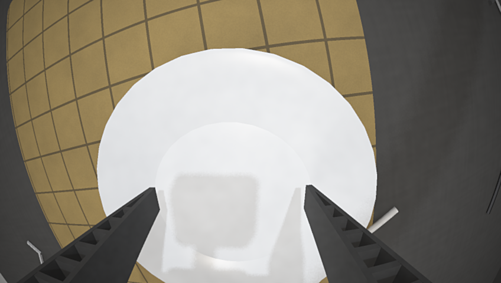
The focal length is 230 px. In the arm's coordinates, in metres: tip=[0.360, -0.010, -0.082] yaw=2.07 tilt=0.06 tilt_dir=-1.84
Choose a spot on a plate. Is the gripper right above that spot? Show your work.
Plate: at (235, 165)
Where the gripper would land: (232, 186)
Offset right in the picture ≈ 0.002 m
Offset up in the picture ≈ 0.014 m
Picture right, in the arm's axes = (cos(yaw), sin(yaw)) = (cos(2.07), sin(2.07)) = (-0.479, 0.878)
Picture up, in the arm's axes = (-sin(yaw), cos(yaw)) = (-0.878, -0.479)
Move = offset right · picture right + offset up · picture up = 0.002 · (-0.479, 0.878) + 0.014 · (-0.878, -0.479) = (-0.013, -0.005) m
New position = tip + move = (0.360, -0.010) + (-0.013, -0.005) = (0.347, -0.015) m
Distance to move = √((-0.013)² + (-0.005)²) = 0.014 m
Lined up (within 0.02 m)? 0.014 < 0.02, so yes
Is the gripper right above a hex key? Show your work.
Hex key: at (37, 250)
Where the gripper would land: (232, 186)
Offset right in the picture ≈ -0.250 m
Offset up in the picture ≈ -0.105 m
Picture right, in the arm's axes = (cos(yaw), sin(yaw)) = (cos(2.07), sin(2.07)) = (-0.479, 0.878)
Picture up, in the arm's axes = (-sin(yaw), cos(yaw)) = (-0.878, -0.479)
Move = offset right · picture right + offset up · picture up = -0.250 · (-0.479, 0.878) + (-0.105) · (-0.878, -0.479) = (0.212, -0.169) m
New position = tip + move = (0.360, -0.010) + (0.212, -0.169) = (0.572, -0.179) m
Distance to move = √(0.212² + (-0.169)²) = 0.271 m
Lined up (within 0.02 m)? 0.271 ≥ 0.02, so no
